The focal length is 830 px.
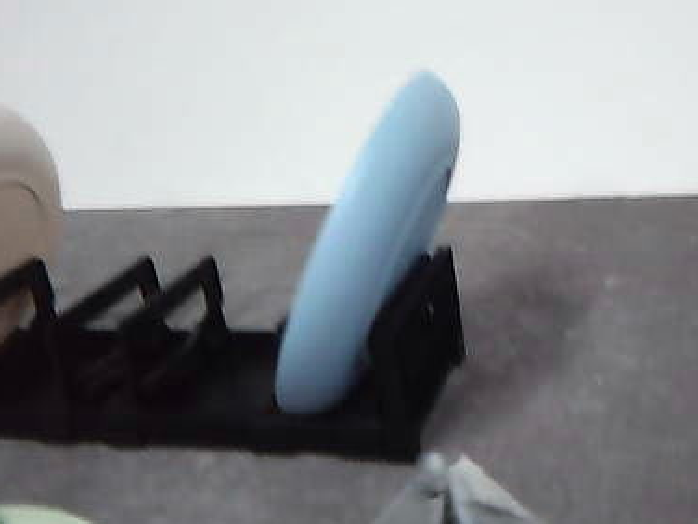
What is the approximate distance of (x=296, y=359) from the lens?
395 millimetres

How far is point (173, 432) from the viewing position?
48.9cm

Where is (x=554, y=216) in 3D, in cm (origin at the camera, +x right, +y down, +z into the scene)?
(18.4, -4.2, 74.1)

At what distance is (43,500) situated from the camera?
467mm

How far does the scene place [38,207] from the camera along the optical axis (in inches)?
23.20

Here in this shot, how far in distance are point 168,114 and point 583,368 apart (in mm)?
560

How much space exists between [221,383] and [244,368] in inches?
0.79

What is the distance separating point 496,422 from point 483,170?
390mm

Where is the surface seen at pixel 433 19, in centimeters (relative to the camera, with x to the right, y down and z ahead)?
(7.7, -21.7, 76.5)

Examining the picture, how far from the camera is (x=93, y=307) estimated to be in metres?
0.520

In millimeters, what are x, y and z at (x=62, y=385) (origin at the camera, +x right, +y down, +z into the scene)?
(-167, 73, 512)

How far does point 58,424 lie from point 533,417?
27.9 centimetres

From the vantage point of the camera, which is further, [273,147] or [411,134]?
[273,147]

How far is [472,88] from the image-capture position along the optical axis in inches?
30.49

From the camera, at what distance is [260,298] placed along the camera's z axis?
2.217ft

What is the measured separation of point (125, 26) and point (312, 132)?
0.683 ft

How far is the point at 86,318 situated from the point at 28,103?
1.673ft

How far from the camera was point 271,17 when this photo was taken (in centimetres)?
81.7

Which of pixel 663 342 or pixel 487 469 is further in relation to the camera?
pixel 663 342

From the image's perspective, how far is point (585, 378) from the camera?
48.3cm

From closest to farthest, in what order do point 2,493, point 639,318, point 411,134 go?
point 411,134, point 2,493, point 639,318

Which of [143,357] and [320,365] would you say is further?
[143,357]

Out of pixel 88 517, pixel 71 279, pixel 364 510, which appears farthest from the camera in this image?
pixel 71 279
